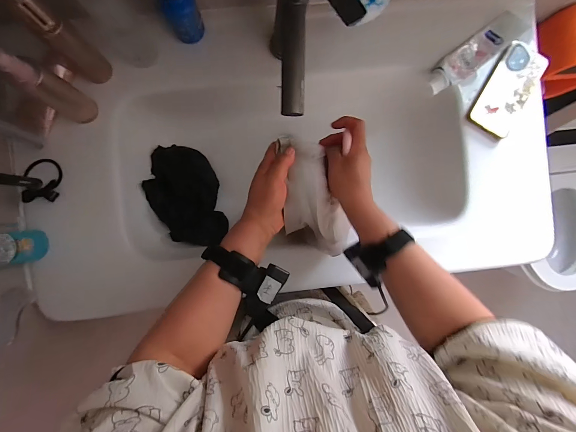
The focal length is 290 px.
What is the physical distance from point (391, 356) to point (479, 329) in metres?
0.09

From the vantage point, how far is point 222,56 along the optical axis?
1.687ft

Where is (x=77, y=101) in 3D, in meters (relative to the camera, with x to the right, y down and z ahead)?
(-0.317, -0.172, 0.417)

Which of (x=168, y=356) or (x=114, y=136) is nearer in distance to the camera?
(x=168, y=356)

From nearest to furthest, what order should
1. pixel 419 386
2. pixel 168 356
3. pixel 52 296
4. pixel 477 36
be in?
pixel 419 386
pixel 168 356
pixel 52 296
pixel 477 36

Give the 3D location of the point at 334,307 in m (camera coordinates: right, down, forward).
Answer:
(0.072, 0.144, 0.465)

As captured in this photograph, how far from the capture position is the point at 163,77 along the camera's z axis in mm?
500

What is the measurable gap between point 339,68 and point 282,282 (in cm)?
40.6

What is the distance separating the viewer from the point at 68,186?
47.6 cm

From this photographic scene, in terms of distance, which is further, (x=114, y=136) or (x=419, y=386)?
(x=114, y=136)

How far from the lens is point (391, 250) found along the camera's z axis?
352 millimetres

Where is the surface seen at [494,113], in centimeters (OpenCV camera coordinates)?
(35.6, -17.9, 52.2)

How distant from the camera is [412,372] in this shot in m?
0.26

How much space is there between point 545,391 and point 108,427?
32.1 centimetres

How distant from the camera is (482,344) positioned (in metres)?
0.27

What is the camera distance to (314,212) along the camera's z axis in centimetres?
39.5

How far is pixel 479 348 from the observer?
26.3cm

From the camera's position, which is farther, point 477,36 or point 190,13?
point 477,36

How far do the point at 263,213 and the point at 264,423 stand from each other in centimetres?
22.2

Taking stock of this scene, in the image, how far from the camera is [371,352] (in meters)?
0.28

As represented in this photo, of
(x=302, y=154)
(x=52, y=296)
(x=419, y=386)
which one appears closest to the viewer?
(x=419, y=386)

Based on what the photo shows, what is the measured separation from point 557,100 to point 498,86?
41.0 centimetres

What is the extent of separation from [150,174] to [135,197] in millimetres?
59
